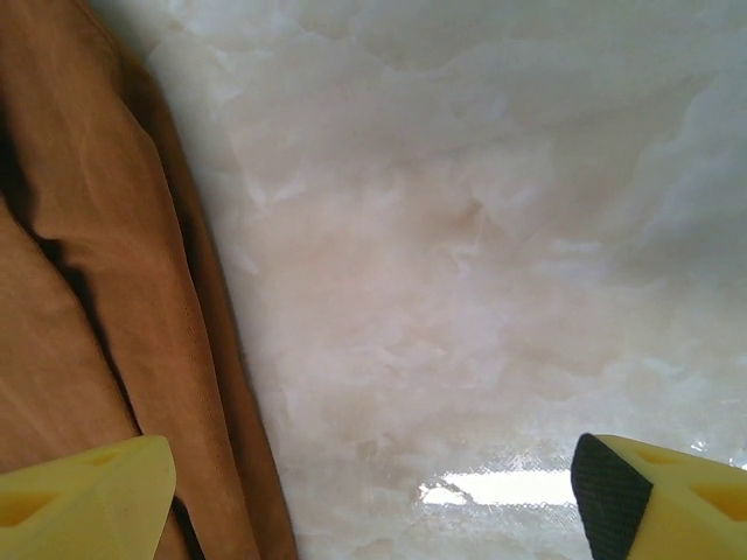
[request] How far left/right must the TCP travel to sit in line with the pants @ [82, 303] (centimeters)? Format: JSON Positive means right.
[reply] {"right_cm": -11.2}
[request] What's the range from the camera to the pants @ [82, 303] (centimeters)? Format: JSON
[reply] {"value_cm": 17.5}
